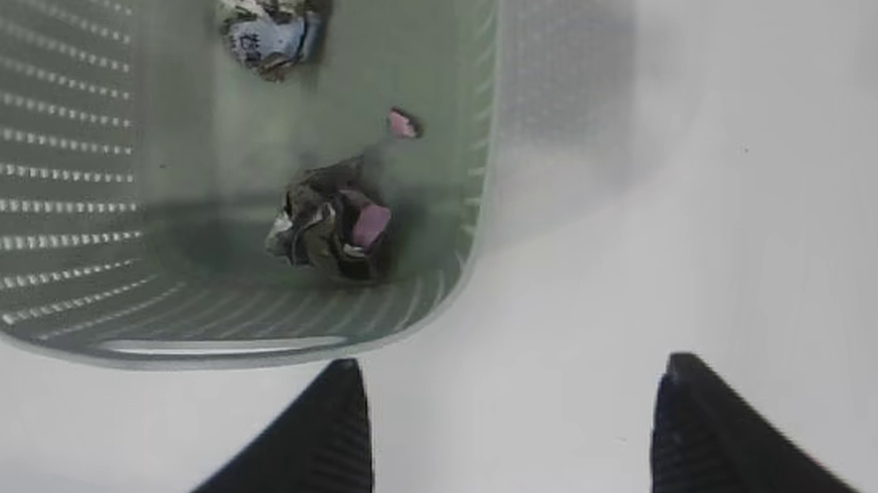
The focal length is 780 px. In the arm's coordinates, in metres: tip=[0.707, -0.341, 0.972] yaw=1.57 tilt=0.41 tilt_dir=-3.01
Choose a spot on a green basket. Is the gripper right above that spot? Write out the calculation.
Green basket: at (465, 70)
Going straight down, the gripper lands at: (523, 269)
Gap right in the picture: about -0.023 m
Gap up in the picture: about 0.076 m
Picture right, in the arm's axes = (cos(yaw), sin(yaw)) = (cos(1.57), sin(1.57)) = (0.001, 1.000)
Picture up, in the arm's axes = (-sin(yaw), cos(yaw)) = (-1.000, 0.001)
Move = gap right * picture right + gap up * picture up = -0.023 * (0.001, 1.000) + 0.076 * (-1.000, 0.001) = (-0.076, -0.023) m
Target = tip + move = (0.707, -0.341) + (-0.076, -0.023) = (0.631, -0.364) m
Distance to move = sqrt((-0.076)^2 + (-0.023)^2) = 0.079 m
Lined up (within 0.02 m)? 0.079 >= 0.02, so no
